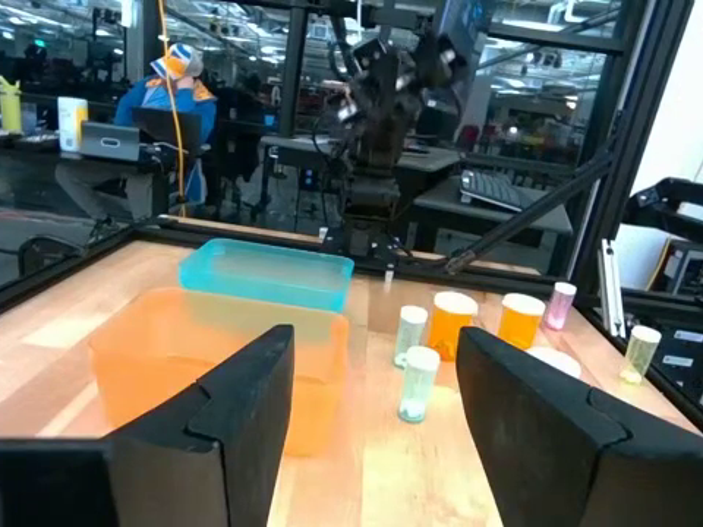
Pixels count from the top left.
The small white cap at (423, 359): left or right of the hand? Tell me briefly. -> right
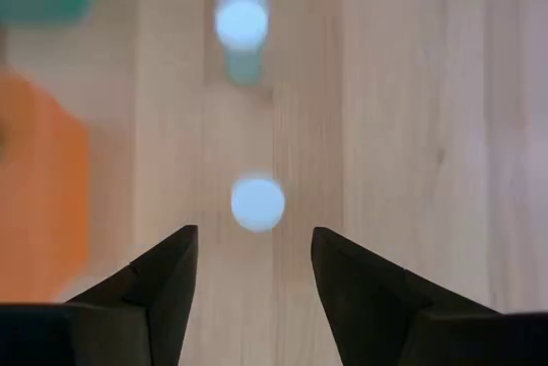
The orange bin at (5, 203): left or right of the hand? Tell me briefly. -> left
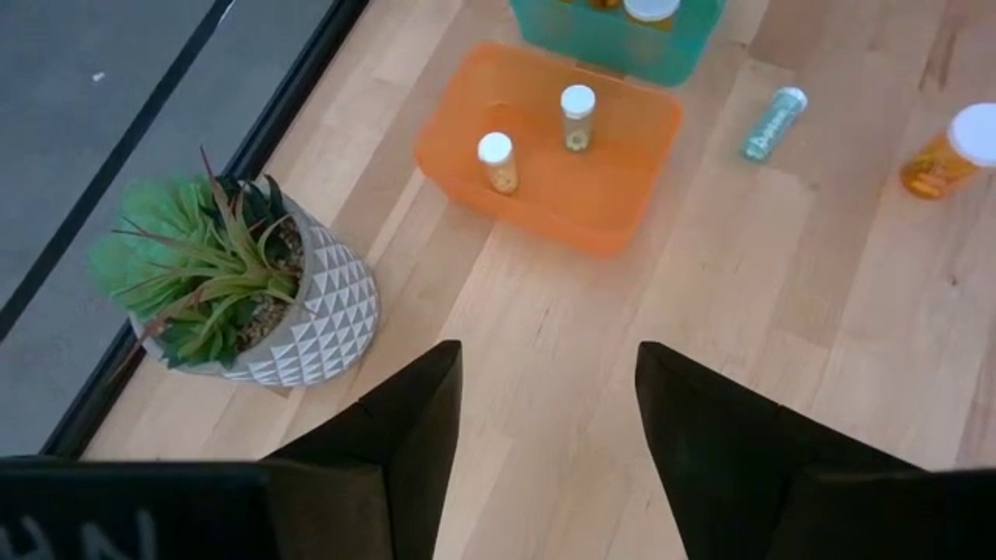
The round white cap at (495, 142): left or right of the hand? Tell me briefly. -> left
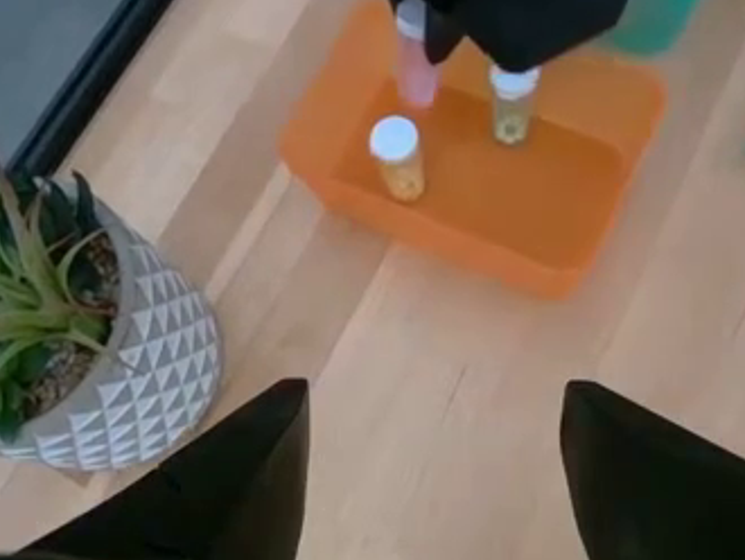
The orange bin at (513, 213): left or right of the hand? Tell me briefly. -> right
